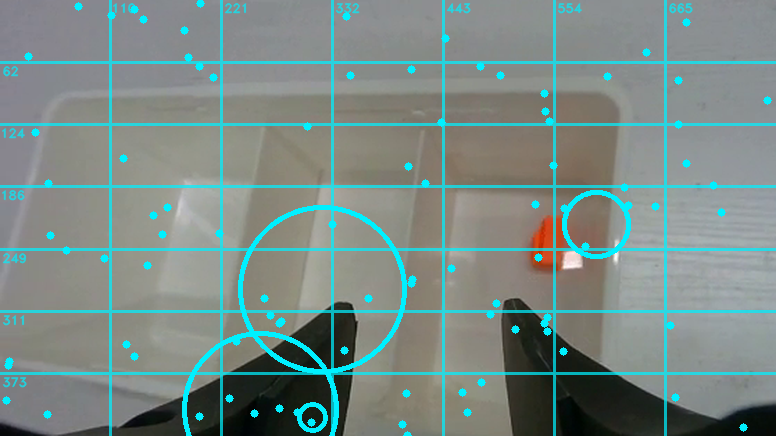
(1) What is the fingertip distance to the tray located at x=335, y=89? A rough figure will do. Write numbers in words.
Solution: thirteen centimetres
